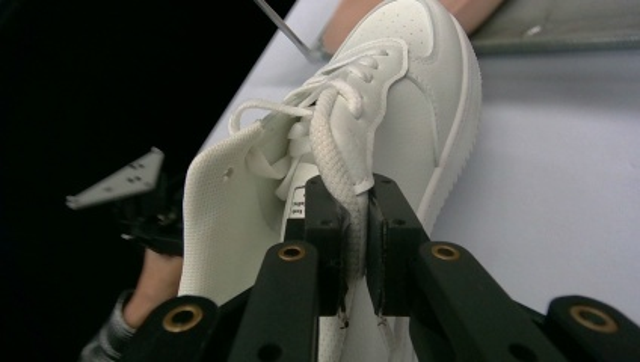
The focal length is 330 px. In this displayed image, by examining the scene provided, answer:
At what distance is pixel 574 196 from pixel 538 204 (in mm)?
17

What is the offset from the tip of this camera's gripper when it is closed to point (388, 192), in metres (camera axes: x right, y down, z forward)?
(0.010, -0.003, -0.022)

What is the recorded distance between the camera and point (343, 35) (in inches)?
13.55

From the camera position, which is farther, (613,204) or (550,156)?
(550,156)

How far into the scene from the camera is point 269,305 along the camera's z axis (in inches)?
2.18

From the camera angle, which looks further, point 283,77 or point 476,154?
point 283,77

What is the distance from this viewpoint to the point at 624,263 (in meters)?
0.155

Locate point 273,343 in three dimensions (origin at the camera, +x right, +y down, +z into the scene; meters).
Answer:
(-0.007, 0.024, 0.048)

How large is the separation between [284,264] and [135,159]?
3.822 ft

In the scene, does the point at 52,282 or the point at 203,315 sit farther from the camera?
the point at 52,282

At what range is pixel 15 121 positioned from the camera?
0.870 meters

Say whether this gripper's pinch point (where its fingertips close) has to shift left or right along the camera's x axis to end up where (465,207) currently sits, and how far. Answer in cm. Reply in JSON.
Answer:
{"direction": "right", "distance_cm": 8.8}

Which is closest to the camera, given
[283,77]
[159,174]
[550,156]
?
[550,156]

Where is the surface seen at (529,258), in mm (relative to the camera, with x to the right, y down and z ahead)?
(116, 43, 180)

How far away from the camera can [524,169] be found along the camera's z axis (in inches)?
7.97

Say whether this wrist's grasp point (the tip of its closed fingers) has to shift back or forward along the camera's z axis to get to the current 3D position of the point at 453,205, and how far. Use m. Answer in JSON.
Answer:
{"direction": "forward", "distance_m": 0.109}

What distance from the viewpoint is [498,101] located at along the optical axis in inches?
9.24

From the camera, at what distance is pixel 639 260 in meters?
0.152

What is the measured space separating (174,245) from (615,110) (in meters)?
0.361

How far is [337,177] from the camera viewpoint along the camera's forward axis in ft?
0.300

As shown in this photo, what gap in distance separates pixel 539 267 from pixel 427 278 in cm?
15.0

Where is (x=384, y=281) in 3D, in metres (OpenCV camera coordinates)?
(0.015, 0.024, 0.076)

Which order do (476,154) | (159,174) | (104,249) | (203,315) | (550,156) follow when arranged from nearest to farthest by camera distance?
1. (203,315)
2. (550,156)
3. (476,154)
4. (159,174)
5. (104,249)

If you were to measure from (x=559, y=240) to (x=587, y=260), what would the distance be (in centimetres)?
1.5

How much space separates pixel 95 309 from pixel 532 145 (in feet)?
4.340

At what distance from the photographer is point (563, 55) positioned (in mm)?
219

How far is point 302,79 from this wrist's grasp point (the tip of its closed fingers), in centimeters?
35.4
